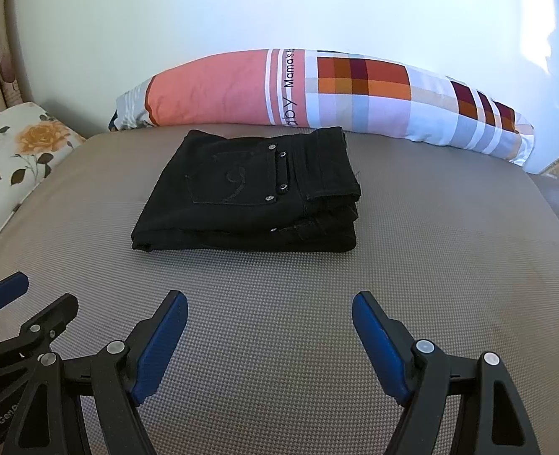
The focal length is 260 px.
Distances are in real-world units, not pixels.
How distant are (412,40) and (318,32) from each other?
0.197 m

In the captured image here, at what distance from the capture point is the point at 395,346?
7.4 centimetres

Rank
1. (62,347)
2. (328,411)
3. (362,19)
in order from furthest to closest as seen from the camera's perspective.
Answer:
(362,19) → (62,347) → (328,411)

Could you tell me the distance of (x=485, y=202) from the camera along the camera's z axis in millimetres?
324

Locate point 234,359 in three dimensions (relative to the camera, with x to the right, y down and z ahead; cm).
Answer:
(-3.7, 11.1, 19.5)

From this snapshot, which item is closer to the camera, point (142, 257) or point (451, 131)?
point (142, 257)

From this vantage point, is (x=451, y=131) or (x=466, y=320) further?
(x=451, y=131)

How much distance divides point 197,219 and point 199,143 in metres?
0.171

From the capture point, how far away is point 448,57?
0.372m

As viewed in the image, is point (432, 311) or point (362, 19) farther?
point (362, 19)

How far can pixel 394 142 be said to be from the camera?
1.476 ft

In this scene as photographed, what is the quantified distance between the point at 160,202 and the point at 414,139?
1.532 feet

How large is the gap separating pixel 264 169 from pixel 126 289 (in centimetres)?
22.2

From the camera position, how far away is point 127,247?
0.926ft

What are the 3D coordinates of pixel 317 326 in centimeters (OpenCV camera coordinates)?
(3.4, 8.7, 21.5)

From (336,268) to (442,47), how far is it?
0.516m

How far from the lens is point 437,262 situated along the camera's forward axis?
0.830ft

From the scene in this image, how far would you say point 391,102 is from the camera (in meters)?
0.390

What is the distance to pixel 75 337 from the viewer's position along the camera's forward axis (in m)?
0.193

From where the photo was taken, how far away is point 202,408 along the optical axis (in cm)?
16.3

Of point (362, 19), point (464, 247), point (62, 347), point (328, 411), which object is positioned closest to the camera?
point (328, 411)

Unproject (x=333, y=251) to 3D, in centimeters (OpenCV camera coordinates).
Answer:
(5.7, 2.6, 27.0)

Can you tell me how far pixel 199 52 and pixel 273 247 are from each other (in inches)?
19.70
